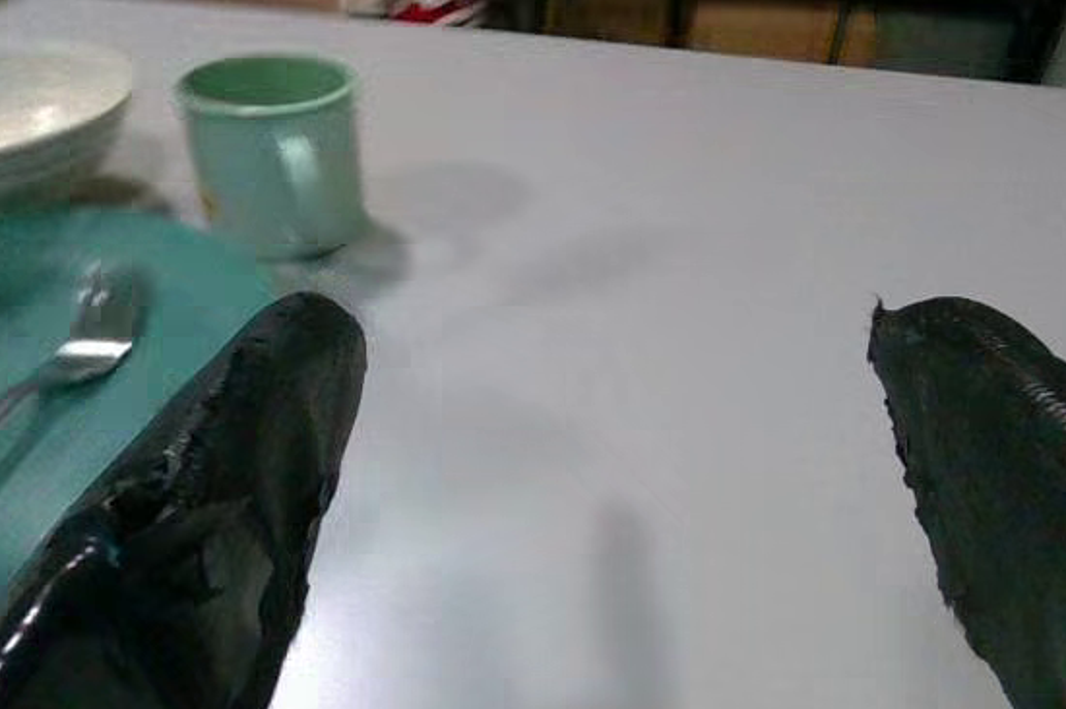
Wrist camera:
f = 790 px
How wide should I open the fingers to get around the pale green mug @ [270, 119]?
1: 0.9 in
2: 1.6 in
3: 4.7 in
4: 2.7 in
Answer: 4
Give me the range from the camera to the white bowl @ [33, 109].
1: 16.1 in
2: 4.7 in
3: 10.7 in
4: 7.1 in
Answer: 1
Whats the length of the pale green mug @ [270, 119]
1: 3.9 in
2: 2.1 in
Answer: 1
